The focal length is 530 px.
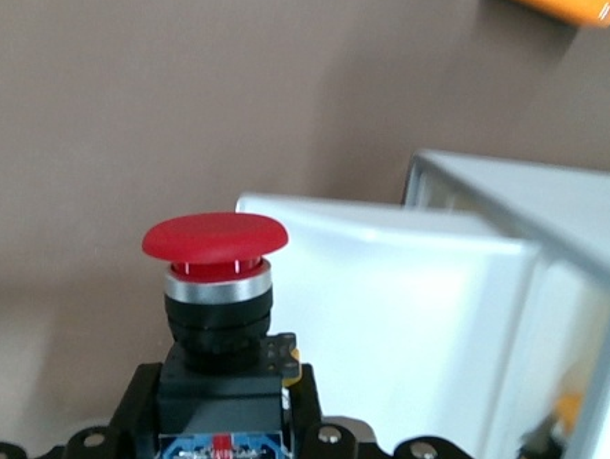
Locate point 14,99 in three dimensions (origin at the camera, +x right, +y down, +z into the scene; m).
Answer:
(-0.248, -0.110, 0.428)

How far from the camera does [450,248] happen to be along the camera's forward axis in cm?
29.5

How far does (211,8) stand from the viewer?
1.363 feet

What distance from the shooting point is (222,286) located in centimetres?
13.8

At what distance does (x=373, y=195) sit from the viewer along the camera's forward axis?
48.3 centimetres

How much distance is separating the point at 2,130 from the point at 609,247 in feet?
1.477

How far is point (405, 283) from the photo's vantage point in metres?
0.303

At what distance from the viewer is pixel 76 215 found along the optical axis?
0.468 metres

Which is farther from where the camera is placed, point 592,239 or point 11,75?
point 11,75

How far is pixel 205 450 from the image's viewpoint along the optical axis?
0.138m

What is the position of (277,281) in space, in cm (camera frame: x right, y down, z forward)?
(-1.6, 2.9, 30.1)

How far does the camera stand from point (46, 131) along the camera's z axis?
439 mm

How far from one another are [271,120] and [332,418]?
344mm

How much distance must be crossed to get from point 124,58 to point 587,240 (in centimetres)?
35.6

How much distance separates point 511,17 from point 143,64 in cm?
30.4

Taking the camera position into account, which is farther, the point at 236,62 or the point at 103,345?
the point at 103,345

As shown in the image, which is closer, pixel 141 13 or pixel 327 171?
pixel 141 13
